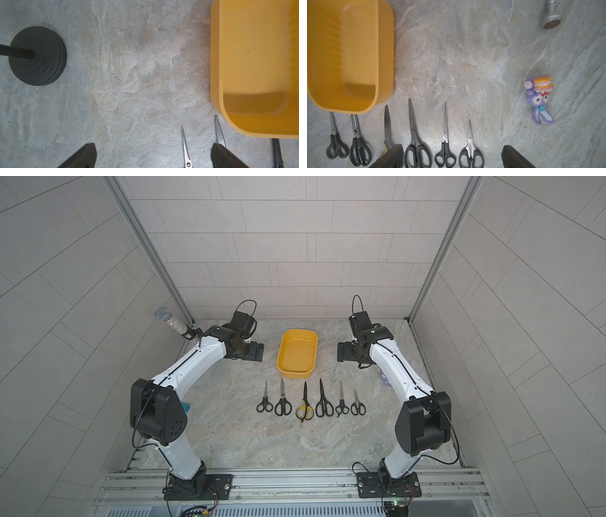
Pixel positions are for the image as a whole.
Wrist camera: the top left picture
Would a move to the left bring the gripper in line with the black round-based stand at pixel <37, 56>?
Yes
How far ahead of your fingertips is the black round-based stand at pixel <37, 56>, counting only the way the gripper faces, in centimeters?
16.3 cm ahead.
